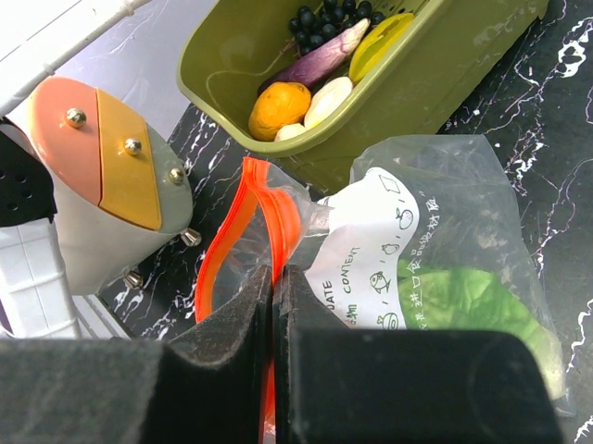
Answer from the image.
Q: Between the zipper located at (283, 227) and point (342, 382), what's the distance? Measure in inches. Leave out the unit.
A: 4.0
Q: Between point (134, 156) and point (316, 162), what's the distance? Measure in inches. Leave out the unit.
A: 11.3
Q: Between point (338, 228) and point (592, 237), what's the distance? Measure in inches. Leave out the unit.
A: 11.4
